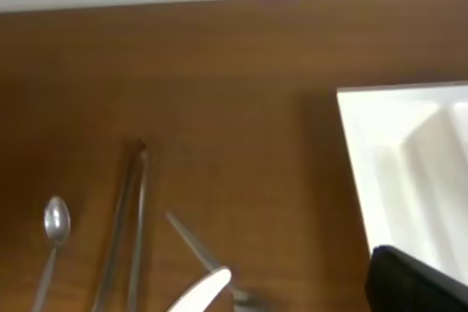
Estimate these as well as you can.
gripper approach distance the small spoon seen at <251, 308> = 16 cm
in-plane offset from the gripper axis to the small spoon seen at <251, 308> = Right 6 cm; down 21 cm
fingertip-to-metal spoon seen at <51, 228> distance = 33 cm
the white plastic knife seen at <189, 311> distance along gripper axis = 16 cm
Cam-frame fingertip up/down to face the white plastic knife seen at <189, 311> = Down
